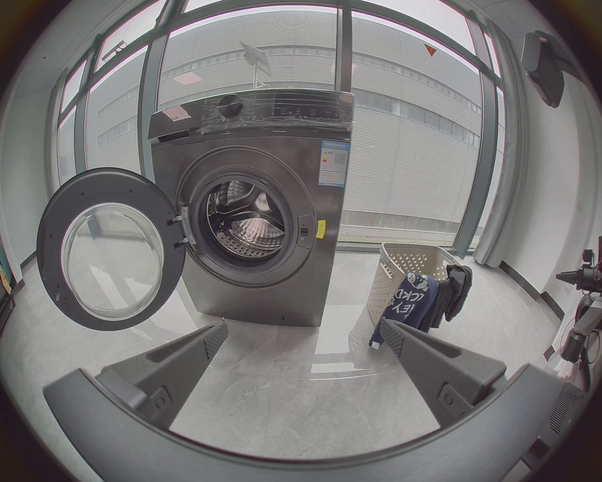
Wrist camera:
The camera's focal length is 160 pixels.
[request] If I'm looking through this camera, how far away is the surface at 399,141?
[reply] 99.2 centimeters
[request] Could you tell me how far apart the surface at 415,279 and the surface at 339,144 really are?
[reply] 47.0 centimeters
[request] Who's closer to the camera, the surface at 183,178 or the surface at 186,236?
[reply] The surface at 183,178
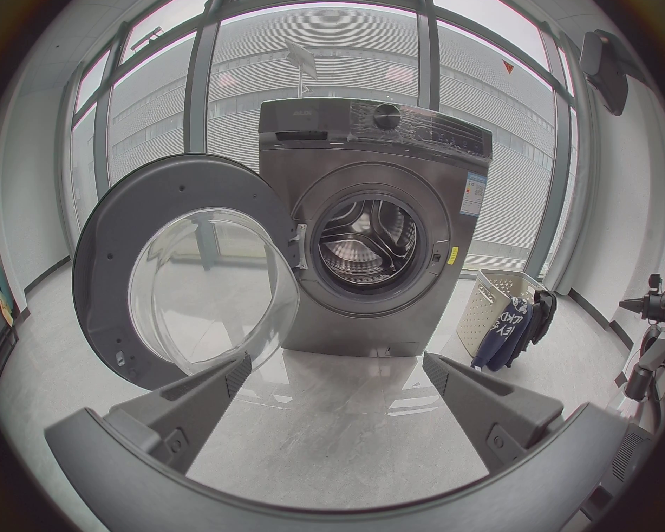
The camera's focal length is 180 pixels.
[request] If I'm looking through this camera, how far away is the surface at 342,241?
[reply] 66.8 centimeters
[request] Could you tell me how far apart the surface at 337,344 and the surface at 270,386 really are?
[reply] 29.3 centimeters
[request] Who's closer to the camera, the surface at 383,400 or the surface at 295,195?
[reply] The surface at 295,195
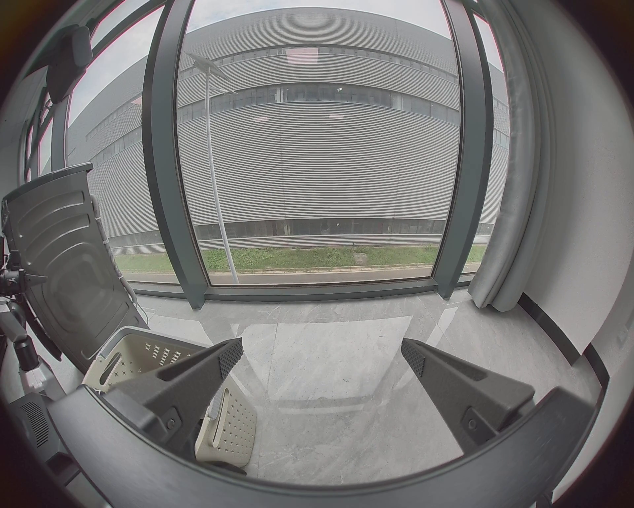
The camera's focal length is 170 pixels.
[request] If I'm looking through this camera, how far away is the surface at 367,372?
[reply] 56.1 centimeters
[request] Could you tell me how far apart the surface at 244,137 and the surface at 367,372 really are?
[reply] 108.9 centimeters
[request] Who's closer to the camera, the surface at 284,365 or the surface at 357,244?
[reply] The surface at 284,365
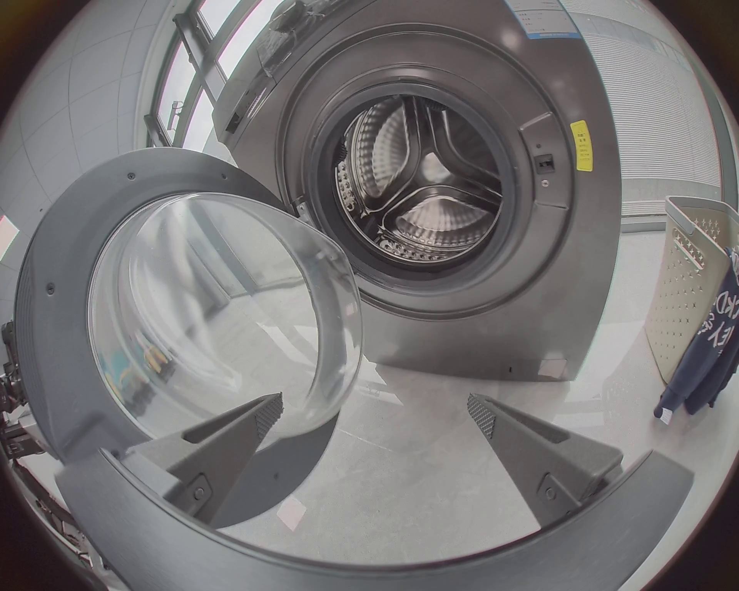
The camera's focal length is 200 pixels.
[request] If I'm looking through this camera, how far away is the surface at 480,377?
[reply] 44.2 centimeters
[request] Could you tell me how far apart the surface at 310,162 and the surface at 393,453 really are?
[reply] 63.1 centimeters
[request] Who's closer to the camera, the surface at 380,438 or the surface at 310,162?
[reply] The surface at 310,162
